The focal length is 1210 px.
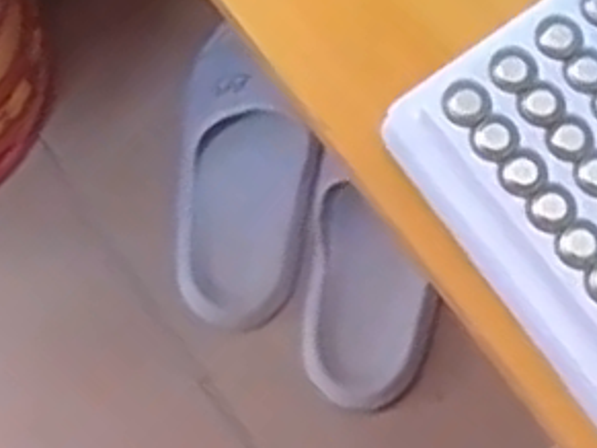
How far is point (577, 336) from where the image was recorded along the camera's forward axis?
11.62 inches

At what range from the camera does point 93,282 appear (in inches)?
35.81

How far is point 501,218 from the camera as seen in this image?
11.89 inches

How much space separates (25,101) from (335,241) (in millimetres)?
227

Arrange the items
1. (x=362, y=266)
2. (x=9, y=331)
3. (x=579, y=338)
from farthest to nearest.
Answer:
(x=9, y=331), (x=362, y=266), (x=579, y=338)

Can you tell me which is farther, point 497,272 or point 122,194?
point 122,194

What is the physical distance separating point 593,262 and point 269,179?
0.531 meters

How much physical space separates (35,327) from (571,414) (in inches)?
25.32

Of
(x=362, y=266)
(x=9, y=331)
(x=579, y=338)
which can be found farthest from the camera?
(x=9, y=331)

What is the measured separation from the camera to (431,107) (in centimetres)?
30.9

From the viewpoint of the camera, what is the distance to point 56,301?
90.8cm

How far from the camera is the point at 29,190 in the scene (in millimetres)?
893

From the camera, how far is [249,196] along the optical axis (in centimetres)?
82.2

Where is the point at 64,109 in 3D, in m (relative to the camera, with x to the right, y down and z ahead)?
(-0.167, -0.082, 0.883)

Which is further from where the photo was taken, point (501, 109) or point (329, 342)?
point (329, 342)

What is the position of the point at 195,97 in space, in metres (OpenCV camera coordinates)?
(-0.070, -0.086, 0.832)

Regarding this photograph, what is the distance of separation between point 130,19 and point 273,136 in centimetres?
15.2

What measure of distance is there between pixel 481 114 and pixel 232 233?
0.527 m

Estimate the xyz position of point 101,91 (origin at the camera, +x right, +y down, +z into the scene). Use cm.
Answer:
(-14.1, -9.6, 88.7)

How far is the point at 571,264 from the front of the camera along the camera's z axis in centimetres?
29.8

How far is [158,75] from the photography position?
2.932 feet

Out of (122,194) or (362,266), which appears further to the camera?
(122,194)
